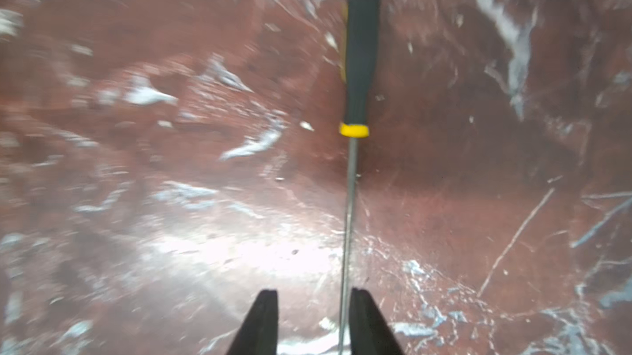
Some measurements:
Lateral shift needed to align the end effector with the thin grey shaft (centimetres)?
right: 1.8 cm
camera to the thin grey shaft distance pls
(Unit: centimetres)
around 14.2 cm
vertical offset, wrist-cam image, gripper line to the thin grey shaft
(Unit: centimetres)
up: 2.3 cm
